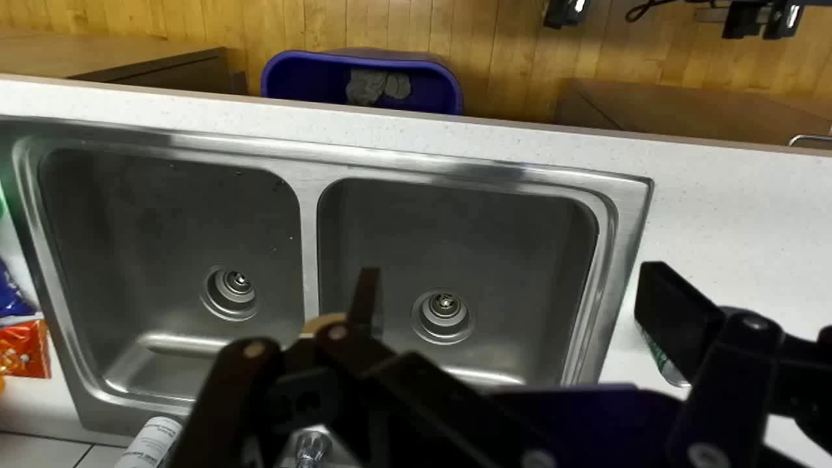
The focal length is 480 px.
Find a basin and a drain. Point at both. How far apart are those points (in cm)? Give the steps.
Basin: pixel (200, 236), depth ≈ 77.2 cm
Drain: pixel (440, 316), depth ≈ 79.7 cm
Offset across the image ≈ 41.2 cm
Depth offset = 79.7 - 77.2 = 2.5 cm
Straight-line distance = sqrt(offset across the image^2 + depth offset^2) = sqrt(41.2^2 + 2.5^2) = 41.3 cm
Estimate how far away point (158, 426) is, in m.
0.727
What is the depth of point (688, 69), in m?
1.299
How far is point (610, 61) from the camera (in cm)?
129.8
